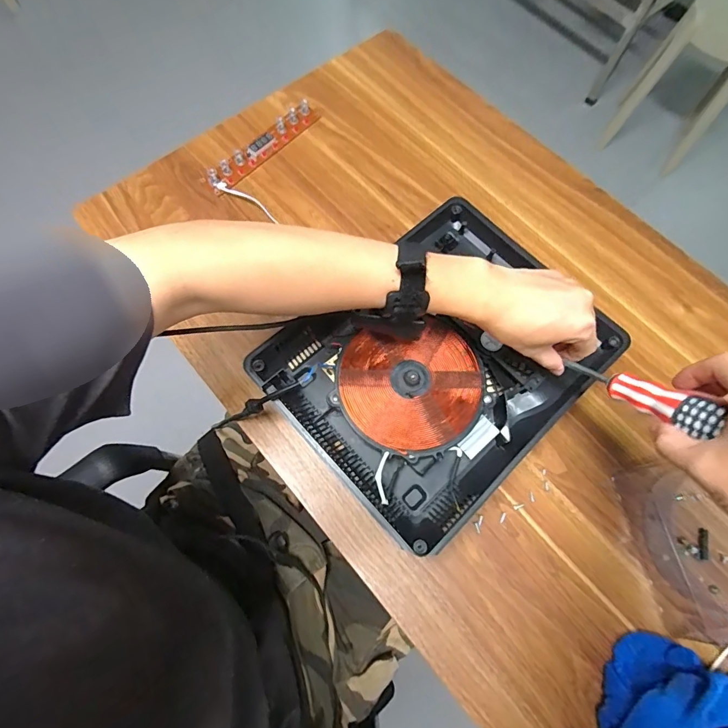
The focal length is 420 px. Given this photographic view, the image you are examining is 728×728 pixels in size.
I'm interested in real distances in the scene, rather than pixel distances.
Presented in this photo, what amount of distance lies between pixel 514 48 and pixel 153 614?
230.9 cm

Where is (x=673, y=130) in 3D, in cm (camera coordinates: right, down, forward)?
(116.8, -88.0, 158.4)

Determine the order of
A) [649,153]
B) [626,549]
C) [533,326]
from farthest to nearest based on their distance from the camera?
[649,153] > [626,549] > [533,326]

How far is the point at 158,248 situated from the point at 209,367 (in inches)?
9.45

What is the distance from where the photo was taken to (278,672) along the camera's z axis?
1.556 feet

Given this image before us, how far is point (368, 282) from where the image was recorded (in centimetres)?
32.3

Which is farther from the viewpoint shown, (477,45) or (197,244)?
(477,45)

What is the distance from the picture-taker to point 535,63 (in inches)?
70.67

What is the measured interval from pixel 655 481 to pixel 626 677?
19.3cm

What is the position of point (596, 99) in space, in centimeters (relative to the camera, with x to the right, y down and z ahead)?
(96.2, -109.6, 173.8)

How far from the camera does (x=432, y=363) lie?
45.5 centimetres

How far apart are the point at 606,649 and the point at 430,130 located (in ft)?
2.256

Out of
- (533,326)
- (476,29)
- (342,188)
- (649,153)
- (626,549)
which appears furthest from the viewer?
(476,29)

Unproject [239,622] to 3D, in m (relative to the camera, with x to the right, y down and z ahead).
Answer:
(-0.132, 0.273, 0.439)

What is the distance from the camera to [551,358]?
405 millimetres

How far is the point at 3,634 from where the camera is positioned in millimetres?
197

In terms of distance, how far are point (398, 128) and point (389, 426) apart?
18.49 inches

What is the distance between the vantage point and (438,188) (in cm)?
60.1

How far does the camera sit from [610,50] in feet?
5.509

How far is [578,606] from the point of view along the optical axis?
0.426 metres

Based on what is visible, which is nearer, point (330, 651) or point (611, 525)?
point (611, 525)

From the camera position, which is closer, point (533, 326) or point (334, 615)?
point (533, 326)

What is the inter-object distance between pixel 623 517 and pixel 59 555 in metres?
0.507
